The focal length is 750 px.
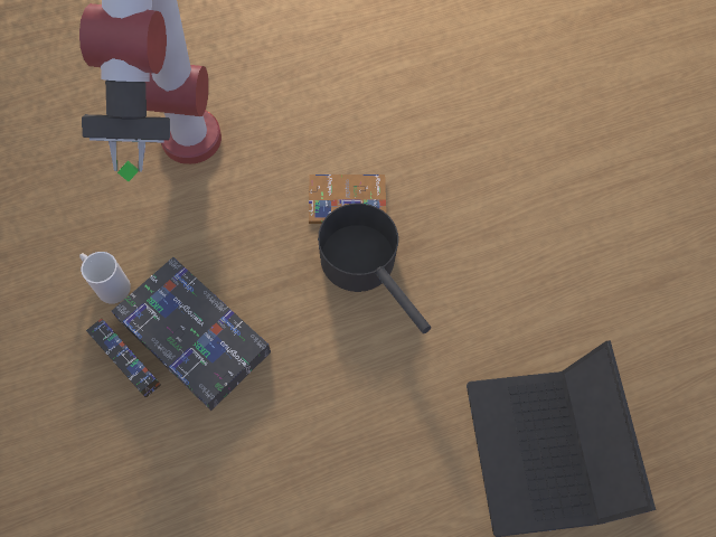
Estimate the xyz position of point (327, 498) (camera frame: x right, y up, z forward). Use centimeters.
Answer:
(-5.9, -44.3, 144.6)

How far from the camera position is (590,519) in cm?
142.8

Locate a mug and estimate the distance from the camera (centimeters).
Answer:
(101, 271), 160.0 centimeters

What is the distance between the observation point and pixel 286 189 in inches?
68.19

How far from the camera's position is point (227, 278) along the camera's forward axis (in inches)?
64.42

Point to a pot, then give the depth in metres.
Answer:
(363, 251), 1.665 metres

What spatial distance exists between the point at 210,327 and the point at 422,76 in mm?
831

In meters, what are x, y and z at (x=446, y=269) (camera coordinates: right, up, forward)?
(0.196, -0.001, 1.655)

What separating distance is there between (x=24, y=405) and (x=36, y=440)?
79 millimetres

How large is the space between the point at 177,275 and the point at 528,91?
967 mm

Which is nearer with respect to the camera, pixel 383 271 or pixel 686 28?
pixel 383 271

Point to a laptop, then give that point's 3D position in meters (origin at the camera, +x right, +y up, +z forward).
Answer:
[558, 448], at (0.397, -0.355, 1.483)

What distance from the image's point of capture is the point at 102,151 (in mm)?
1766

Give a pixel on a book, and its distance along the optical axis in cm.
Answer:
(344, 192), 171.5 cm

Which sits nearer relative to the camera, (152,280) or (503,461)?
(503,461)

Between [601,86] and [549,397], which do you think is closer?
[549,397]

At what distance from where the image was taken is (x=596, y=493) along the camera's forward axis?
56.13 inches

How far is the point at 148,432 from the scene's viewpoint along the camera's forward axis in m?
1.493

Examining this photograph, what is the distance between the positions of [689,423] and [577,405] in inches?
9.53

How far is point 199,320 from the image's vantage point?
153.8 cm

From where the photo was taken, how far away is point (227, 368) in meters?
1.496
